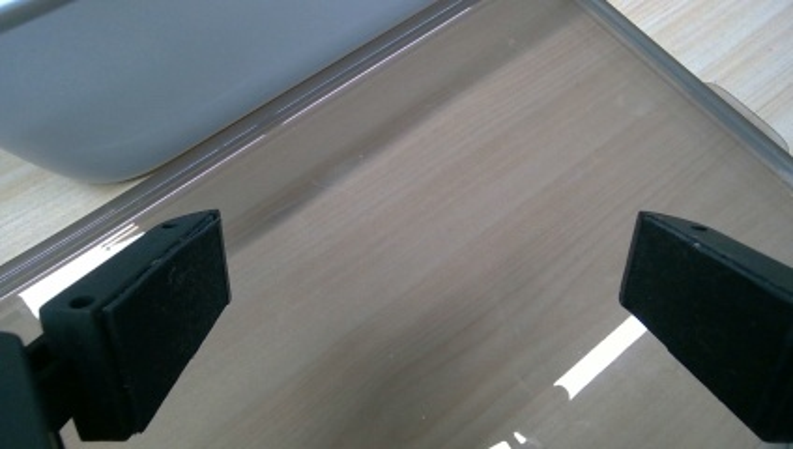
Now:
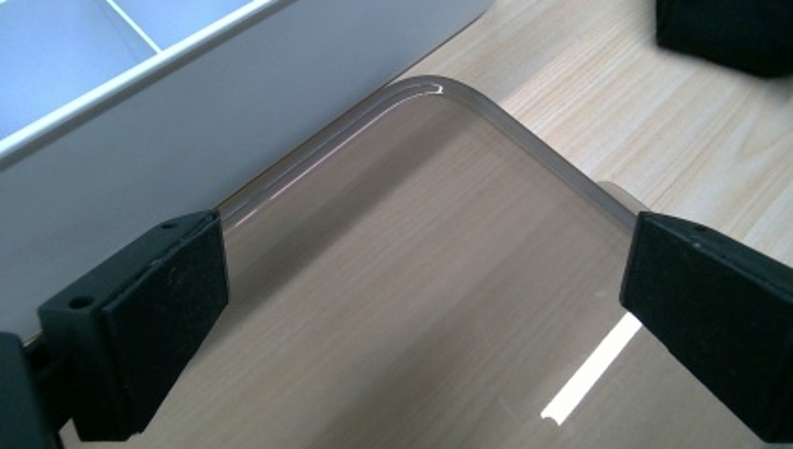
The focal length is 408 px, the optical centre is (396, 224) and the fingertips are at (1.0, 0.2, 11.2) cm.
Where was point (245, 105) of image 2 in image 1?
out of view
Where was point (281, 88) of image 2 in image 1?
out of view
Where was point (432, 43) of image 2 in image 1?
out of view
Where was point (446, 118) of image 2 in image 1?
[545, 12]
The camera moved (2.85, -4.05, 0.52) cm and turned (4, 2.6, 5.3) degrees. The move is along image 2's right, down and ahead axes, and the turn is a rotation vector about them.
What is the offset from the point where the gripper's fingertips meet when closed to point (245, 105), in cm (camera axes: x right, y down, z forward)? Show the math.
Same point in image 1: out of view, so can't triangulate
Depth by eye: about 13.1 cm
Right of the camera = (x - centre x) * depth / focal length = (245 - 396) * 13.1 / 408 = -4.8 cm
Down from the camera = (y - centre y) * depth / focal length = (105 - 224) * 13.1 / 408 = -3.8 cm
From the fingertips = (right, down, depth) - fingertips = (-4.8, -3.8, 13.1) - (1.0, 0.2, 11.2) = (-5.8, -4.0, 1.9) cm
Is that point where the fingertips would close? no
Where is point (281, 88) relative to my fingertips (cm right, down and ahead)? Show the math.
Same point in image 1: out of view, so can't triangulate
Depth by eye: about 13.7 cm
Right of the camera = (x - centre x) * depth / focal length = (281 - 396) * 13.7 / 408 = -3.9 cm
Down from the camera = (y - centre y) * depth / focal length = (88 - 224) * 13.7 / 408 = -4.6 cm
From the fingertips = (right, down, depth) - fingertips = (-3.9, -4.6, 13.7) - (1.0, 0.2, 11.2) = (-4.9, -4.8, 2.5) cm
Is that point where the fingertips would close? no
